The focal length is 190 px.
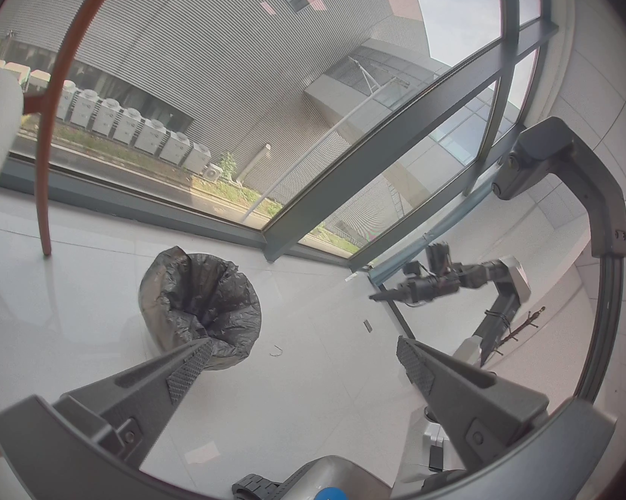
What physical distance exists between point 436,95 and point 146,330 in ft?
4.663

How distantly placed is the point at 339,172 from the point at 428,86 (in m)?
0.648

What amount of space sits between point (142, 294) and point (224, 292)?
18.4 centimetres

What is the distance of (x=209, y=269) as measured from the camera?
1.345 feet

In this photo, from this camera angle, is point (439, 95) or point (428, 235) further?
point (428, 235)

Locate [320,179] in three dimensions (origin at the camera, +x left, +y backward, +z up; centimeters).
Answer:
(-3.9, -94.3, 35.3)

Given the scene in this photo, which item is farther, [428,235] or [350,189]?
[428,235]

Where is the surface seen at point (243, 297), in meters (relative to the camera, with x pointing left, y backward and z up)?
(0.166, -0.444, -0.115)

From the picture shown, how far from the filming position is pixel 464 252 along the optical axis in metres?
2.518

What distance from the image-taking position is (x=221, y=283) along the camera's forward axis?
427 mm

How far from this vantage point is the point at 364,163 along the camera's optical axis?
84.3 centimetres

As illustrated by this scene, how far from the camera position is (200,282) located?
1.313 feet

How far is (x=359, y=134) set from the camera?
85.3 centimetres

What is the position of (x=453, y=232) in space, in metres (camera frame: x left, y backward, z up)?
(-2.119, -2.587, 0.249)

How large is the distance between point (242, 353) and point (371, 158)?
0.885 m

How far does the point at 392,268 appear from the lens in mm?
2770

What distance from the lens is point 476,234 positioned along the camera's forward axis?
244.2cm

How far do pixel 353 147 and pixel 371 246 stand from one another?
60.03 inches

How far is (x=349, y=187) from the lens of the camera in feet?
2.865

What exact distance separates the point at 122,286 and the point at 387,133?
1151 millimetres

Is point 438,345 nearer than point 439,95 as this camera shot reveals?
No
